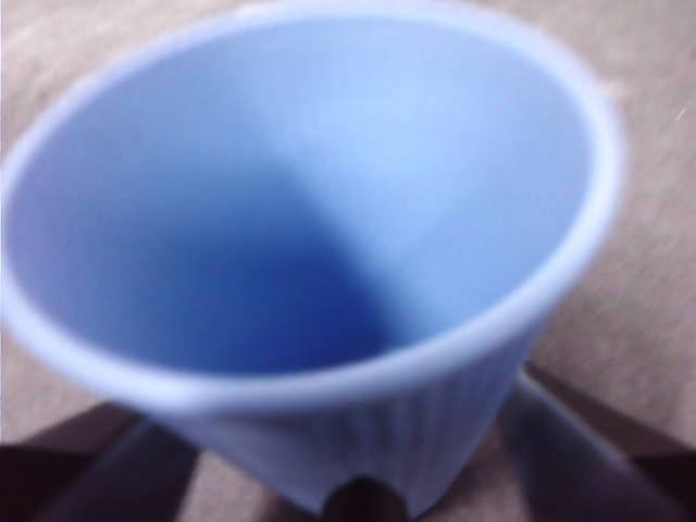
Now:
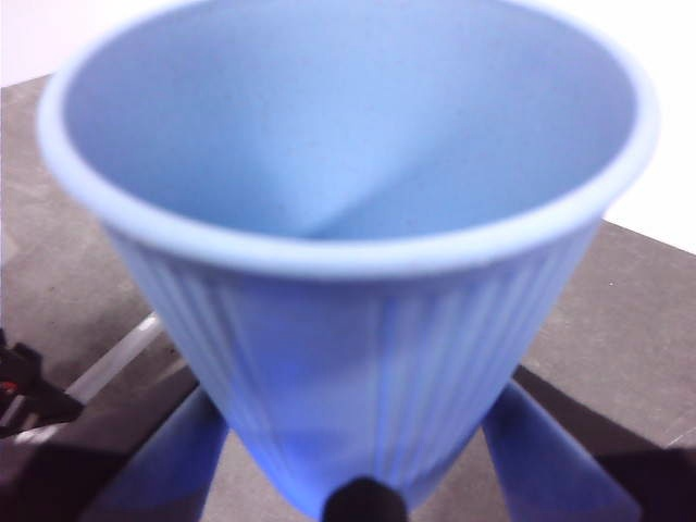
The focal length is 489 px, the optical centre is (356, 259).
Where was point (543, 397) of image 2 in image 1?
on the gripper
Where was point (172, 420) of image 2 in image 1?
on the gripper
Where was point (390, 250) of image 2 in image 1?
moved
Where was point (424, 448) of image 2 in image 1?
moved
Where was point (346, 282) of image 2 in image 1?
moved
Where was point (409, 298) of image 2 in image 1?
moved
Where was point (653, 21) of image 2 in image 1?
out of view
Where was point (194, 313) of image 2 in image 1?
moved
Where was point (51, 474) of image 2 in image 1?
on the gripper
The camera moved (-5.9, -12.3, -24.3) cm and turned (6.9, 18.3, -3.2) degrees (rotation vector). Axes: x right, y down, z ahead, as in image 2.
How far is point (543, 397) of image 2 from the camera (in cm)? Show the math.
Match in image 1: it moves with the camera, so can't triangulate
Depth by eye ≈ 10.0 cm
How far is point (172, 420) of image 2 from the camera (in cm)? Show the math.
Match in image 1: it moves with the camera, so can't triangulate
Depth by eye ≈ 8.8 cm
